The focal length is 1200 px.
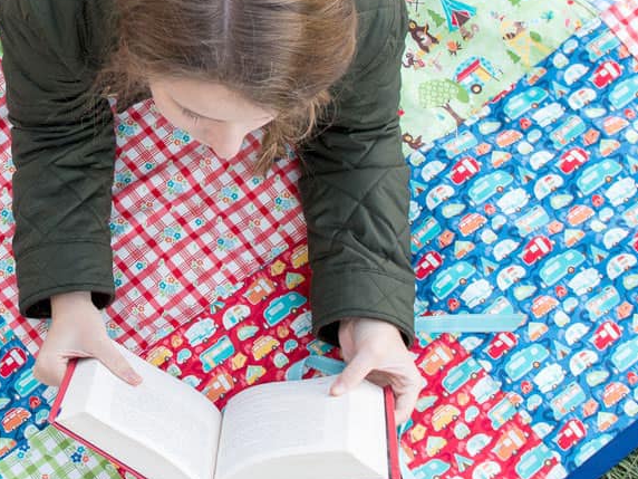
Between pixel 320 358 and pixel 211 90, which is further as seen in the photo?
pixel 320 358

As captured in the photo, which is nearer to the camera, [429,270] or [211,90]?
[211,90]

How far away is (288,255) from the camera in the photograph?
1.93 metres

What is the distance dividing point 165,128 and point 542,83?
623 mm

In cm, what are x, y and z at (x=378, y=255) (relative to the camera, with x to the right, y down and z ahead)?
(8, 2, 177)

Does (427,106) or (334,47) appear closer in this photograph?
(334,47)

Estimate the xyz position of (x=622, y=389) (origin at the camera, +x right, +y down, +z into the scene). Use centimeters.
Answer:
(46, 23, 197)

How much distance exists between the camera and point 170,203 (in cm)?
192

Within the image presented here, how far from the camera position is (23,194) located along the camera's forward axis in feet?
5.55

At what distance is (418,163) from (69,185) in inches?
23.2

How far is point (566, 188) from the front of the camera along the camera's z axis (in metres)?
2.00

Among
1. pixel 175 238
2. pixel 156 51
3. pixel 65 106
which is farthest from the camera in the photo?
pixel 175 238

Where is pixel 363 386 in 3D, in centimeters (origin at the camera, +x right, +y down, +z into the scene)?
(6, 20, 169)

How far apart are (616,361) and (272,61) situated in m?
0.97

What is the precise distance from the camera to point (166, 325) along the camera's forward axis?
1.89 meters

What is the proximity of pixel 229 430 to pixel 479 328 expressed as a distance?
0.44 m

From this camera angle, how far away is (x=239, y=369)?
1.90 m

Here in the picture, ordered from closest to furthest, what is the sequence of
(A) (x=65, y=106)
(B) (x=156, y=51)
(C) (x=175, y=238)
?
(B) (x=156, y=51) → (A) (x=65, y=106) → (C) (x=175, y=238)

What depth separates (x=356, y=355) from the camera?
175 centimetres

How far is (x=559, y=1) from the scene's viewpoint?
2.05 metres

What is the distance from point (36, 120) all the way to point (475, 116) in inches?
29.3

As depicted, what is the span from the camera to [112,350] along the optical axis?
1659mm
